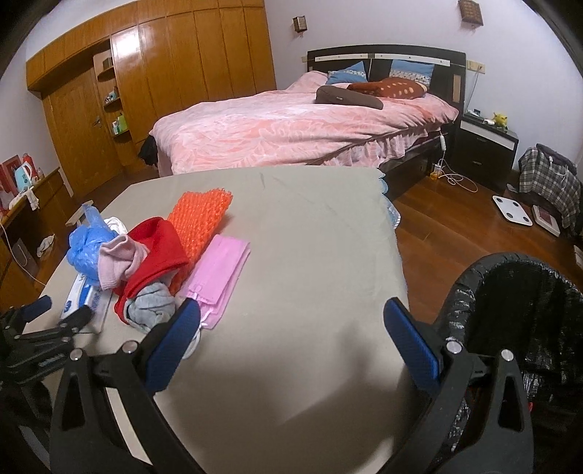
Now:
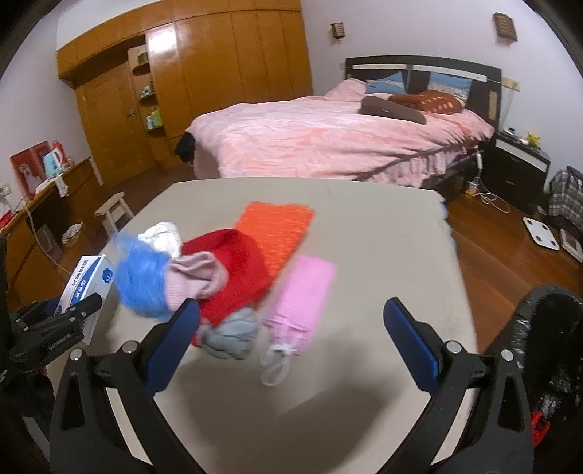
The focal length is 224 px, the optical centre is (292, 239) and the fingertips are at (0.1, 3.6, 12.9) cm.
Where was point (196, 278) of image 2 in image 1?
[120, 259]
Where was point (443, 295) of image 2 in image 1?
[367, 269]
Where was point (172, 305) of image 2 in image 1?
[104, 284]
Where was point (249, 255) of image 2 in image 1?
[164, 237]
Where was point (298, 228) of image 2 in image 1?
[215, 211]
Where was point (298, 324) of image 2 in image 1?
[206, 298]
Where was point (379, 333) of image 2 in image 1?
[290, 307]
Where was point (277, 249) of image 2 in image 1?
[196, 232]
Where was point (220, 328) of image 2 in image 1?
[136, 302]
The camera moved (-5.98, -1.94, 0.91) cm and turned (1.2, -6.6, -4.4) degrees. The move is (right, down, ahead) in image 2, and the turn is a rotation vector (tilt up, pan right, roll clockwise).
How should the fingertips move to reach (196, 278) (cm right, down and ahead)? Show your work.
Match in image 1: (120, 259)
Lens distortion: too large to triangulate
Depth by eye ≈ 15.7 cm
Right of the camera ≈ -7.3 cm
Down from the camera ≈ 3.0 cm
Offset = (right, down, depth) - fingertips = (-7.3, 3.0, 15.7) - (0.1, 3.6, 12.9) = (-7.4, -0.6, 2.8) cm
Would the fingertips close on that exact spot? no
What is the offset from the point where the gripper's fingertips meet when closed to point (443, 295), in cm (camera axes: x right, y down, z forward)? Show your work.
Match in image 1: (367, 269)
Lens distortion: too large to triangulate
Depth by eye ≈ 17.8 cm
Right of the camera ≈ 14.8 cm
Down from the camera ≈ 5.6 cm
Offset = (right, down, depth) - fingertips = (14.8, 5.6, 17.8) - (0.1, 3.6, 12.9) = (14.7, 2.0, 4.9) cm
Would the fingertips close on that exact spot? no
